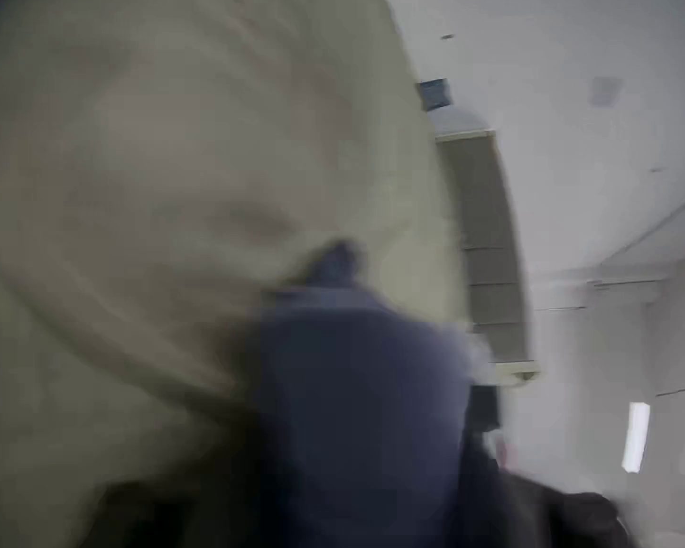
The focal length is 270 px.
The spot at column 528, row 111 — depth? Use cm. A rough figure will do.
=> Around 99 centimetres
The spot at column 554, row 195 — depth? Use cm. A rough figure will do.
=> Around 165 centimetres
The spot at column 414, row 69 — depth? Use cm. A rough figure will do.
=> Around 91 centimetres
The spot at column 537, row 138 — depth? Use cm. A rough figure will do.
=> Around 115 centimetres
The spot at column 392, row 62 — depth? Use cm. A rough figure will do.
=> Around 40 centimetres
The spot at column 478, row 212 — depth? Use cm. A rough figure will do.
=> Around 108 centimetres
